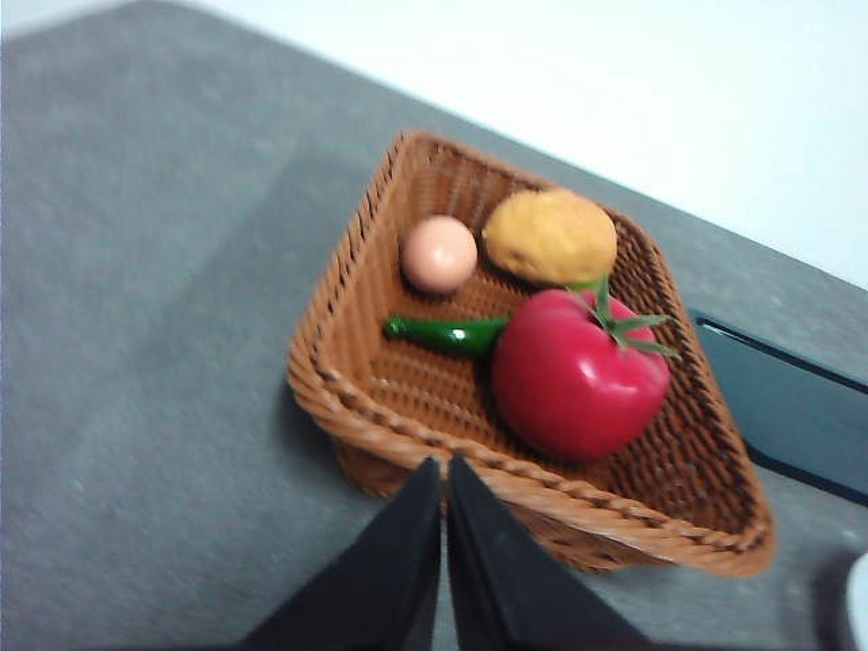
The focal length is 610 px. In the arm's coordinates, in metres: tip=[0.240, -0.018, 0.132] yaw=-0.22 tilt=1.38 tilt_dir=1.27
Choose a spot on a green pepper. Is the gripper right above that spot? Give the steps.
Green pepper: at (446, 332)
Where the gripper would land: below the image
Offset right in the image ~ 0.031 m
Offset up in the image ~ 0.176 m
Image right, in the arm's axes = (cos(yaw), sin(yaw)) = (cos(-0.22), sin(-0.22)) = (0.976, -0.218)
Image up, in the arm's axes = (-sin(yaw), cos(yaw)) = (0.218, 0.976)
Move = offset right * image right + offset up * image up = 0.031 * (0.976, -0.218) + 0.176 * (0.218, 0.976) = (0.069, 0.165) m
Target = tip + move = (0.240, -0.018) + (0.069, 0.165) = (0.309, 0.147) m
Length of the move = sqrt(0.069**2 + 0.165**2) = 0.179 m
Lined up (within 0.02 m)? 0.179 >= 0.02, so no
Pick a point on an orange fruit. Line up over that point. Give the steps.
Orange fruit: at (549, 235)
Where the gripper would land: below the image
Offset right in the image ~ 0.084 m
Offset up in the image ~ 0.262 m
Image right, in the arm's axes = (cos(yaw), sin(yaw)) = (cos(-0.22), sin(-0.22)) = (0.976, -0.218)
Image up, in the arm's axes = (-sin(yaw), cos(yaw)) = (0.218, 0.976)
Move = offset right * image right + offset up * image up = 0.084 * (0.976, -0.218) + 0.262 * (0.218, 0.976) = (0.139, 0.237) m
Target = tip + move = (0.240, -0.018) + (0.139, 0.237) = (0.379, 0.219) m
Length of the move = sqrt(0.139**2 + 0.237**2) = 0.275 m
Lined up to begin with (within 0.02 m)? 0.275 >= 0.02, so no
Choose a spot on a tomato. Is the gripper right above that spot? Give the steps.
Tomato: at (578, 372)
Where the gripper would land: below the image
Offset right in the image ~ 0.073 m
Offset up in the image ~ 0.116 m
Image right, in the arm's axes = (cos(yaw), sin(yaw)) = (cos(-0.22), sin(-0.22)) = (0.976, -0.218)
Image up, in the arm's axes = (-sin(yaw), cos(yaw)) = (0.218, 0.976)
Move = offset right * image right + offset up * image up = 0.073 * (0.976, -0.218) + 0.116 * (0.218, 0.976) = (0.097, 0.097) m
Target = tip + move = (0.240, -0.018) + (0.097, 0.097) = (0.337, 0.079) m
Length of the move = sqrt(0.097**2 + 0.097**2) = 0.137 m
Lined up (within 0.02 m)? 0.137 >= 0.02, so no
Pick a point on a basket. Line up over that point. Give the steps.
Basket: at (407, 392)
Where the gripper would land: below the image
Offset right in the image ~ 0.018 m
Offset up in the image ~ 0.144 m
Image right, in the arm's axes = (cos(yaw), sin(yaw)) = (cos(-0.22), sin(-0.22)) = (0.976, -0.218)
Image up, in the arm's axes = (-sin(yaw), cos(yaw)) = (0.218, 0.976)
Move = offset right * image right + offset up * image up = 0.018 * (0.976, -0.218) + 0.144 * (0.218, 0.976) = (0.049, 0.137) m
Target = tip + move = (0.240, -0.018) + (0.049, 0.137) = (0.289, 0.119) m
Length of the move = sqrt(0.049**2 + 0.137**2) = 0.145 m
Lined up to begin with (within 0.02 m)? 0.145 >= 0.02, so no
